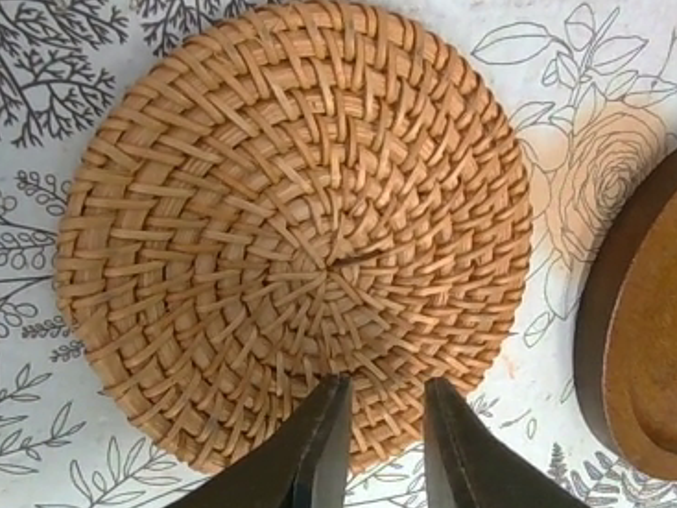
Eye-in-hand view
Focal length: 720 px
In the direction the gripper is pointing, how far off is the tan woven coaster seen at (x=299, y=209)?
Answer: About 1.9 cm.
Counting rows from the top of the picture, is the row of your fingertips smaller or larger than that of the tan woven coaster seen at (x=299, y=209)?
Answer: Larger.
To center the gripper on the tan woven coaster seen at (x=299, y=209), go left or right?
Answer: Left.
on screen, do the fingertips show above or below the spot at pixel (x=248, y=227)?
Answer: Below.
